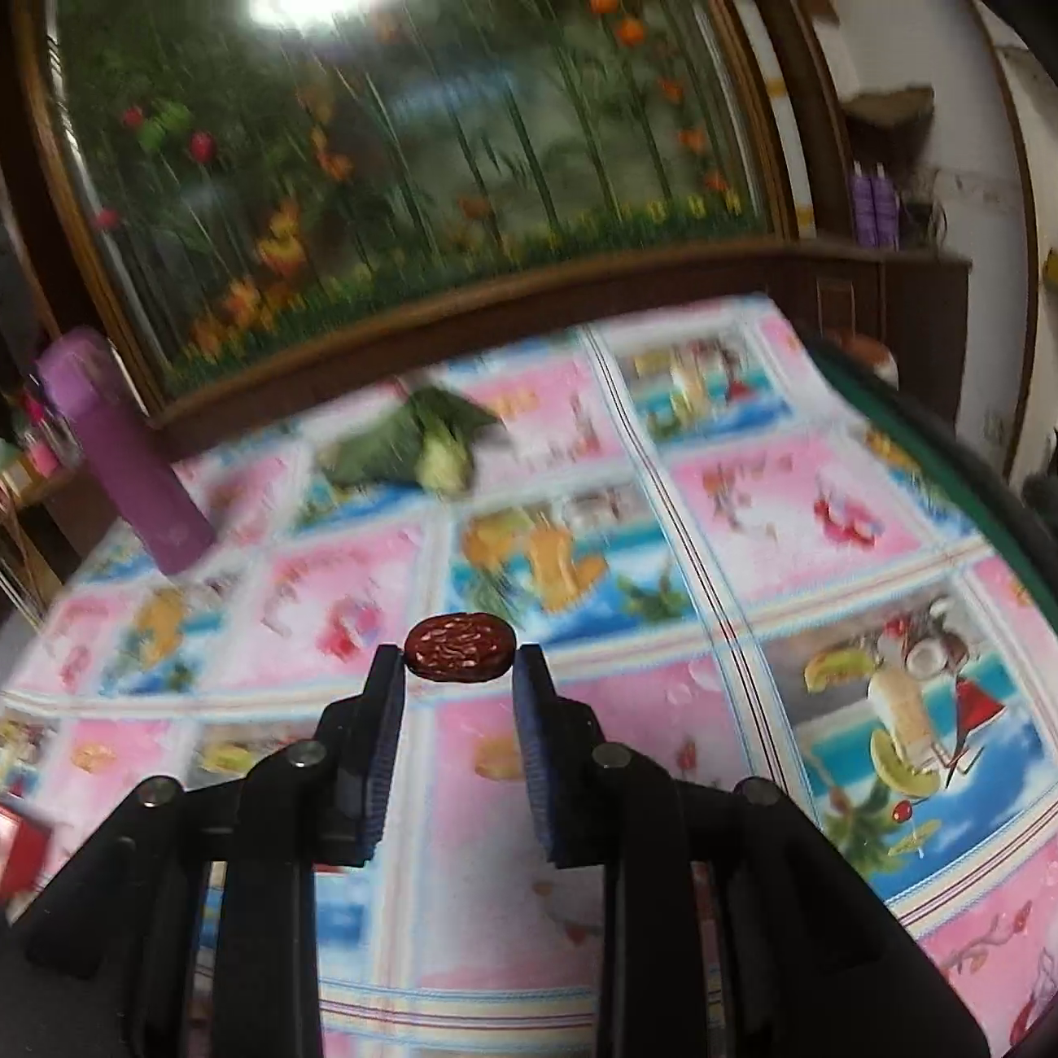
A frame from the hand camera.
Looking at this picture, how long is the dark red wrinkled date at (457, 646)? approximately 0.03m
How wide do my fingers need to spread to hold the dark red wrinkled date at (457, 646)? approximately 0.02m
What is the direct line distance between the dark red wrinkled date at (457, 646) and the fruit-print tablecloth at (828, 504)? approximately 0.25m
Which has more distance from the camera: the dark red wrinkled date at (457, 646) or the fruit-print tablecloth at (828, 504)? the fruit-print tablecloth
